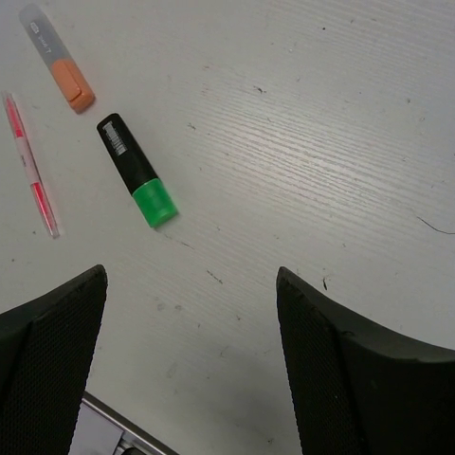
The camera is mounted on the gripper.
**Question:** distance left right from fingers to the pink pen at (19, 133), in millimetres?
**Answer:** Roughly 173 millimetres left.

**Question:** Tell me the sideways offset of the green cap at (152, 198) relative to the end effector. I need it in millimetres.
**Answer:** That's 38 millimetres left.

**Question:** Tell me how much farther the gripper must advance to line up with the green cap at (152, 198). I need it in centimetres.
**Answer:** 12.9 centimetres.

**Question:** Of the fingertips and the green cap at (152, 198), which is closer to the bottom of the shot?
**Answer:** The fingertips are nearer the bottom of the shot than the green cap at (152, 198).

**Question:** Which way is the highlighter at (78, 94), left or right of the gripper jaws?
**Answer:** Left, I think.

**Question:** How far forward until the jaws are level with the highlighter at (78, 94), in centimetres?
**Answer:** It's 21.5 centimetres.

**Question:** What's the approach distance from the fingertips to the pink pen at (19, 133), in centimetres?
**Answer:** 21.3 centimetres in the pointing direction.

